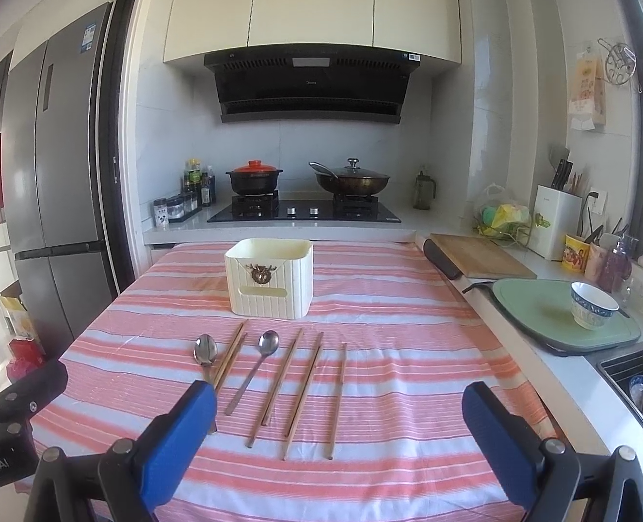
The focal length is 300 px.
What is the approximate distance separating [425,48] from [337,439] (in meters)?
1.343

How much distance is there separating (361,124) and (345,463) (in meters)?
1.492

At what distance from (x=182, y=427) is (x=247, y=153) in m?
1.562

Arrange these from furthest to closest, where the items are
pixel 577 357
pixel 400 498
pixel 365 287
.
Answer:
pixel 365 287 > pixel 577 357 > pixel 400 498

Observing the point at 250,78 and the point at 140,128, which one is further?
the point at 250,78

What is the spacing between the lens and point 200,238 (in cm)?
102.1

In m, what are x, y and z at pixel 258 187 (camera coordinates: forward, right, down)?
(1.218, -0.265, -0.314)

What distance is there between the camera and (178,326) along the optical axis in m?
0.536

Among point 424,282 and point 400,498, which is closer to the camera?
point 400,498

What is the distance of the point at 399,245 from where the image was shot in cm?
100.9

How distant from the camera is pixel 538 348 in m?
0.371

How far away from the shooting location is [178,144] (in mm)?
1257

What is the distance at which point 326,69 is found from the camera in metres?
1.144

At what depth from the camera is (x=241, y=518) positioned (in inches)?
8.23

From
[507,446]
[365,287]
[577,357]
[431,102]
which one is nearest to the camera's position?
[507,446]

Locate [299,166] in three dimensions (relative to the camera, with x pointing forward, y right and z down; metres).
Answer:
(1.501, -0.115, -0.494)

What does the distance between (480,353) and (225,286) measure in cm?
58.3

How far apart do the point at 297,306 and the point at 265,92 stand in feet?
3.687

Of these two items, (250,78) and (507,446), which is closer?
(507,446)

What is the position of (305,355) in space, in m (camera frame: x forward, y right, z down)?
(0.471, -0.027, 0.155)

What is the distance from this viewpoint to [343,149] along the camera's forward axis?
1.470 metres

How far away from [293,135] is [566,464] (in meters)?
1.581

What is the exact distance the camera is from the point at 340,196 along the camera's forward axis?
122.5 centimetres
